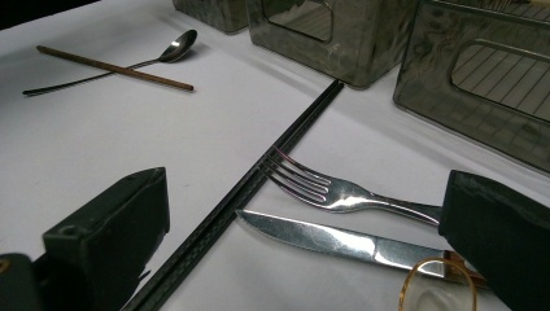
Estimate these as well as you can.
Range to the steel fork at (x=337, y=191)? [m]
0.167 metres

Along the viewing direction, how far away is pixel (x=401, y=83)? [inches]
7.9 inches

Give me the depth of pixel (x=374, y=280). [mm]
133 millimetres

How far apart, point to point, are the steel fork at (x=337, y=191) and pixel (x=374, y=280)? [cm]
5.2 centimetres

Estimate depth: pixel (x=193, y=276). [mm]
143 millimetres

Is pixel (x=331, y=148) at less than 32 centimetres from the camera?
yes

